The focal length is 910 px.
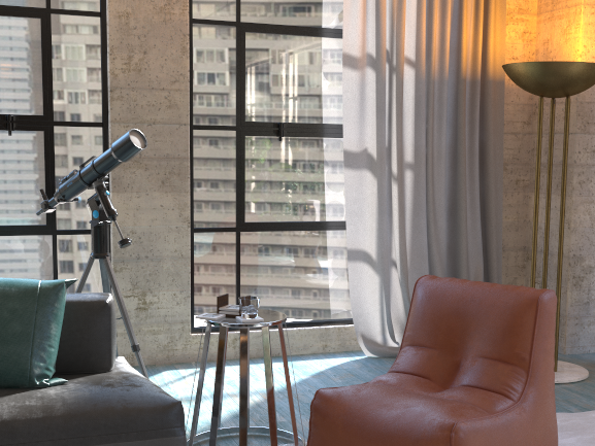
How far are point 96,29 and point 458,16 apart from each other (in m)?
2.26

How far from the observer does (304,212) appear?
5.89 metres

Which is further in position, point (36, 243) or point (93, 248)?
point (36, 243)

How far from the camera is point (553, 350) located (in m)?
3.74

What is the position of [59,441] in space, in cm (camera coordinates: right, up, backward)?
(-86, -80, -335)

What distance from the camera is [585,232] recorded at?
586 cm

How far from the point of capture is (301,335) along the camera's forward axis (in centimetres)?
587

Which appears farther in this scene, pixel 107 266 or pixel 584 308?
pixel 584 308

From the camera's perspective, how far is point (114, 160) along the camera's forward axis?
4.70 metres

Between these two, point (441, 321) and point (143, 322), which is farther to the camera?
point (143, 322)

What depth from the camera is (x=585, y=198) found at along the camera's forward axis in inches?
230

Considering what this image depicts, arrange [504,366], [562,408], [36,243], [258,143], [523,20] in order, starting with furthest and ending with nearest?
[523,20] > [258,143] > [36,243] > [562,408] > [504,366]

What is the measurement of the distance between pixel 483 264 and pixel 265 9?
2.12 m

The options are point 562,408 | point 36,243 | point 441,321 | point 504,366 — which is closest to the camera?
point 504,366

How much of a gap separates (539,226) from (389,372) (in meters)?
2.60

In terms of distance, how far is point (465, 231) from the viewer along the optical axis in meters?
5.81

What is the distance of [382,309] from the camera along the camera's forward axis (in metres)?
5.80

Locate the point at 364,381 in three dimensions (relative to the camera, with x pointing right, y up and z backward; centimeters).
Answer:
(38, -91, -520)

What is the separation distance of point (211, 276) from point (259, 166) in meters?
0.75

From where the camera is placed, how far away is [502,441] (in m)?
3.40

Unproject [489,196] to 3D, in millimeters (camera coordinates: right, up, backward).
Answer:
(1254, 176, -5925)

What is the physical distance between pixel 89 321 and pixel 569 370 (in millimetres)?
2964

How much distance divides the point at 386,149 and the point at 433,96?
0.45 m
